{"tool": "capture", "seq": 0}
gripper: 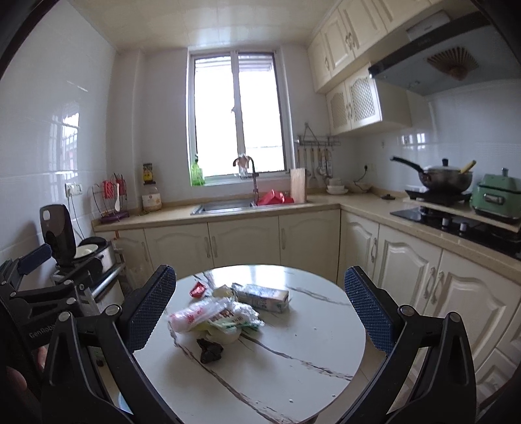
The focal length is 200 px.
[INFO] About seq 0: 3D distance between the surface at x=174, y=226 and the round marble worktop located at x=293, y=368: 1001 mm
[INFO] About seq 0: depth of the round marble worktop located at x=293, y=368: 256 mm
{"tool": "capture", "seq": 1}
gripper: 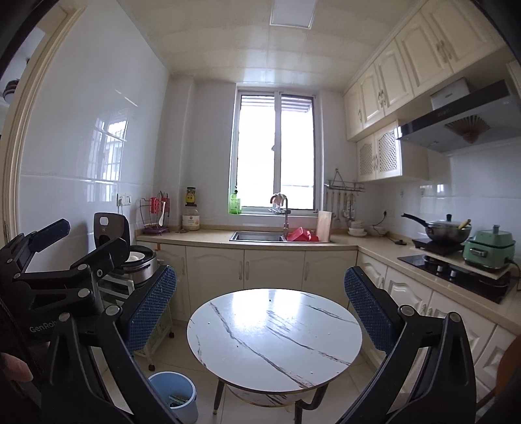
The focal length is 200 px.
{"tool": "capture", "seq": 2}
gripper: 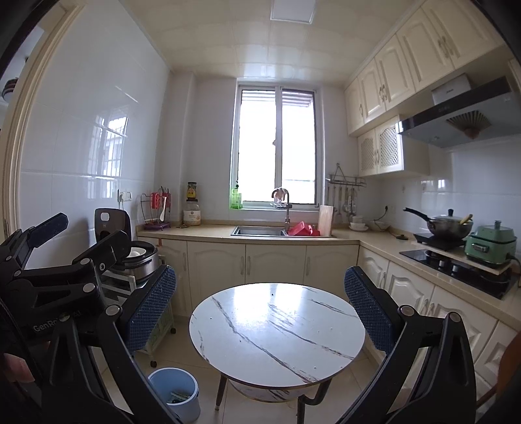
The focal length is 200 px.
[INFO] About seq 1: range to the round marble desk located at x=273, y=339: 481 mm
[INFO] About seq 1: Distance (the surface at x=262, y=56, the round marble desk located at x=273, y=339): 1989 mm
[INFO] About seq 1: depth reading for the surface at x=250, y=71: 1657 mm
